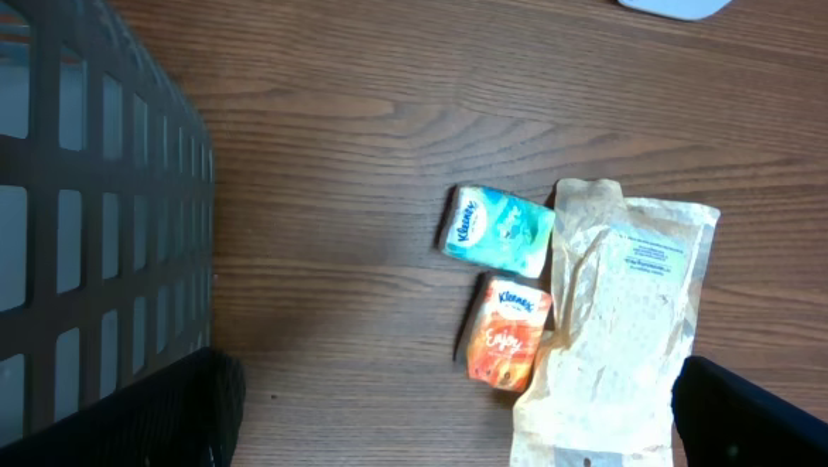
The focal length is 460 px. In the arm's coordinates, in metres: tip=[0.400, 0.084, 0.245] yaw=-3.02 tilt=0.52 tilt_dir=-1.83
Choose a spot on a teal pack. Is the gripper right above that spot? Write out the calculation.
Teal pack: pixel (500, 225)
Where the gripper would land: (383, 265)
Offset right in the image ≈ 0.080 m
Offset up in the image ≈ 0.030 m
Image right, in the arm's axes = (cos(yaw), sin(yaw)) = (cos(-3.02), sin(-3.02)) = (-0.993, -0.121)
Image up, in the arm's axes = (-sin(yaw), cos(yaw)) = (0.121, -0.993)
Move = offset right × image right + offset up × image up = 0.080 × (-0.993, -0.121) + 0.030 × (0.121, -0.993) = (-0.076, -0.039) m
New position = tip + move = (0.400, 0.084) + (-0.076, -0.039) = (0.324, 0.045) m
Length of the move = √((-0.076)² + (-0.039)²) = 0.085 m
Lined up (within 0.02 m)? 0.085 ≥ 0.02, so no
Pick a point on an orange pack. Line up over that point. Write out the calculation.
Orange pack: pixel (513, 309)
Where the gripper would land: (383, 265)
Offset right in the image ≈ 0.092 m
Offset up in the image ≈ -0.030 m
Image right, in the arm's axes = (cos(yaw), sin(yaw)) = (cos(-3.02), sin(-3.02)) = (-0.993, -0.121)
Image up, in the arm's axes = (-sin(yaw), cos(yaw)) = (0.121, -0.993)
Move = offset right × image right + offset up × image up = 0.092 × (-0.993, -0.121) + (-0.030) × (0.121, -0.993) = (-0.095, 0.019) m
New position = tip + move = (0.400, 0.084) + (-0.095, 0.019) = (0.305, 0.103) m
Length of the move = √((-0.095)² + 0.019²) = 0.097 m
Lined up before moving (within 0.02 m)? 0.097 ≥ 0.02, so no
